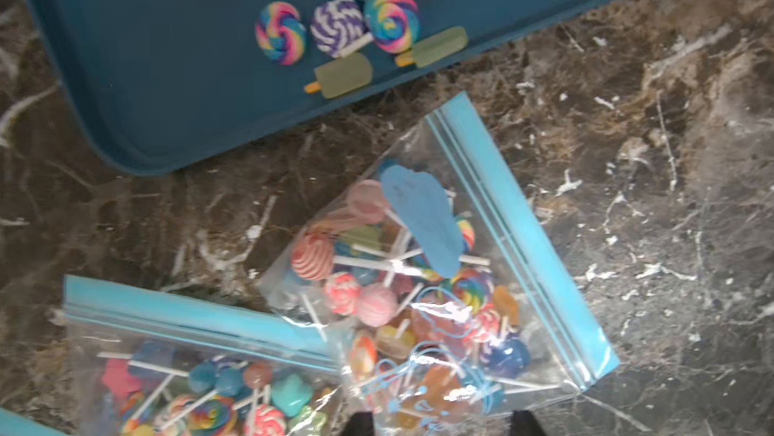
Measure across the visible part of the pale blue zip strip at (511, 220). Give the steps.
Real size: about 15.6 cm
Endpoints: (444, 104), (601, 376)
Size in pixels = sqrt((601 - 444)^2 + (376 - 104)^2) = 314 px
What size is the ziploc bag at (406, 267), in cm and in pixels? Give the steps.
Real size: about 13.4 cm
Endpoints: (357, 181), (492, 415)
Size in pixels = sqrt((492 - 357)^2 + (415 - 181)^2) = 270 px
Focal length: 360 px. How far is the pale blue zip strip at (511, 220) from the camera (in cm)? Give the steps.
Depth = focal length * real size / size in pixels = 360 * 15.6 / 314 = 17.9 cm
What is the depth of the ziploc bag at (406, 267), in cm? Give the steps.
Depth = focal length * real size / size in pixels = 360 * 13.4 / 270 = 17.9 cm
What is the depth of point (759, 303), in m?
0.192
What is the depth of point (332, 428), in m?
0.218
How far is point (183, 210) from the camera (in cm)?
20.6
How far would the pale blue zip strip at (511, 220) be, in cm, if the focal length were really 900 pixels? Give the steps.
Depth = focal length * real size / size in pixels = 900 * 15.6 / 314 = 44.7 cm
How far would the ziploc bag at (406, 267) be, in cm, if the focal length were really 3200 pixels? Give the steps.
Depth = focal length * real size / size in pixels = 3200 * 13.4 / 270 = 158.8 cm
